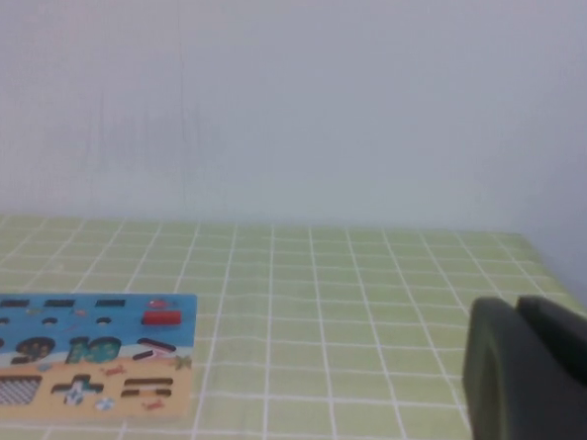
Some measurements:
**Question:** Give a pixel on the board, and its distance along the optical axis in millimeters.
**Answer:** (72,322), 516 millimeters

